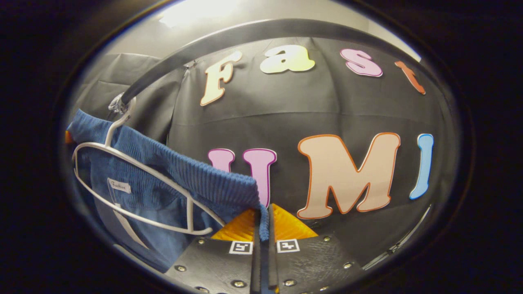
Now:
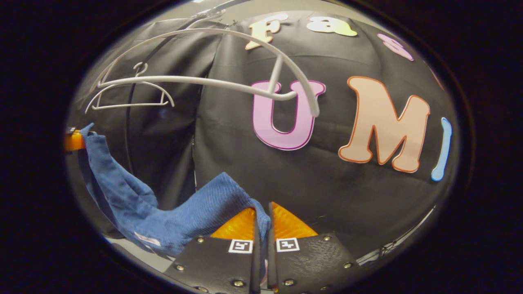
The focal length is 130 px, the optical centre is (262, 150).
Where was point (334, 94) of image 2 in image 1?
[286, 160]
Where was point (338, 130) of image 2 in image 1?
[294, 196]
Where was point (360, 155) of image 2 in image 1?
[320, 213]
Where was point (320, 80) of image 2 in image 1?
[271, 147]
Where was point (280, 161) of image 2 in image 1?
hidden
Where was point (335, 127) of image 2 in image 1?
[290, 194]
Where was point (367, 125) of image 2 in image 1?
[323, 187]
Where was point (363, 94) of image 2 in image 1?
[315, 157]
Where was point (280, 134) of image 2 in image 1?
hidden
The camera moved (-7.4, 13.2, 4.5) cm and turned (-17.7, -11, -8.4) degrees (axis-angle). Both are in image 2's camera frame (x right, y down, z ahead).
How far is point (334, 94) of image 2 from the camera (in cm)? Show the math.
Same point in image 1: (286, 160)
Lens distortion: too large to triangulate
Estimated depth: about 33.4 cm
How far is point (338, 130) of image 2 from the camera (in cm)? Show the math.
Same point in image 1: (294, 196)
Lens distortion: too large to triangulate
Estimated depth: about 35.3 cm
